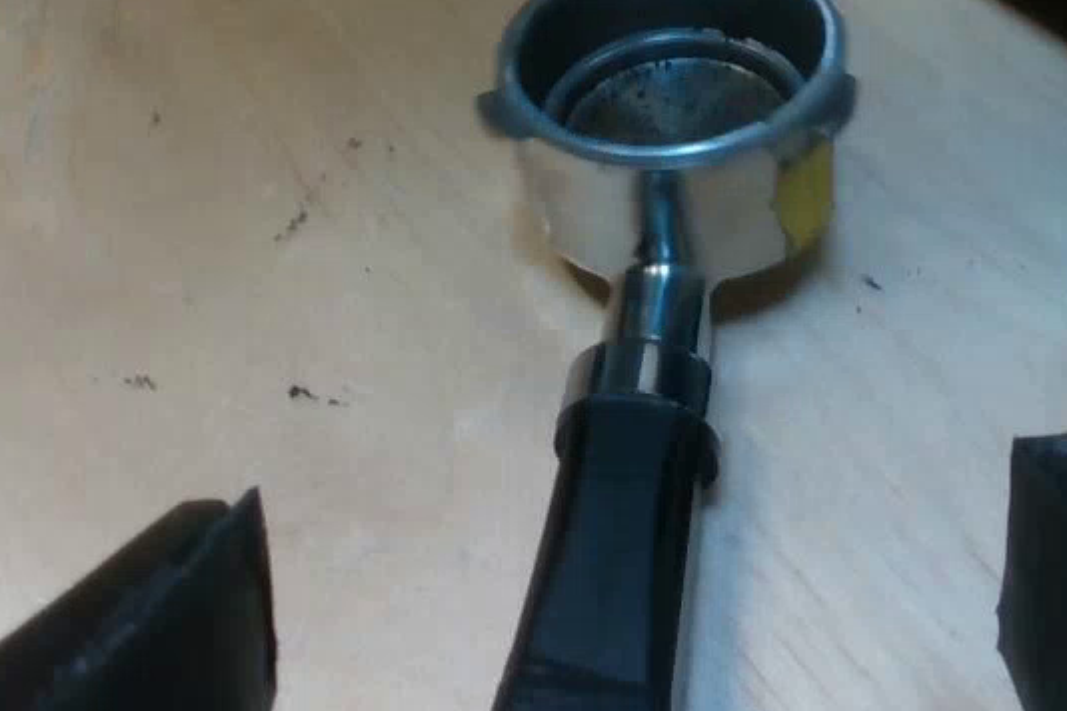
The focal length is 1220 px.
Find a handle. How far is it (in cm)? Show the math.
Location: (586, 680)
Edge pixels: (536, 564), (681, 590)
Apparent size = sqrt((681 - 536)^2 + (590 - 564)^2) = 147 px
Physical size: about 2.0 cm
Depth = focal length * physical size / apparent size = 1220 * 2.0 / 147 = 16.6 cm
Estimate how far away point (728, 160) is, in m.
0.192
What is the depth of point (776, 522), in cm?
20.0
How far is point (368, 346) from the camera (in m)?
0.219
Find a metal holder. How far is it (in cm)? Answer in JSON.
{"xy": [674, 94], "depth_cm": 23.1}
